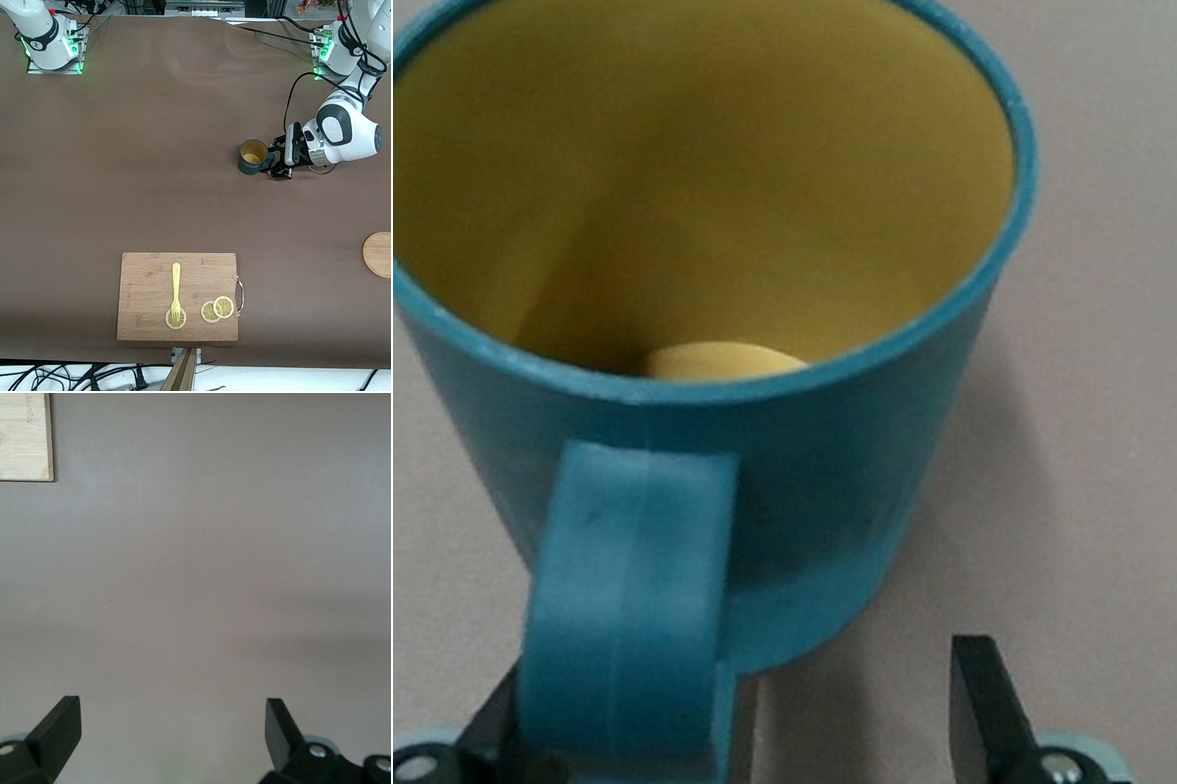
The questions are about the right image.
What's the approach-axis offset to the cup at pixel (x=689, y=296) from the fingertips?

The cup at pixel (x=689, y=296): 2.6cm.

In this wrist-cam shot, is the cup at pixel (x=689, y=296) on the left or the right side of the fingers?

My answer: left.

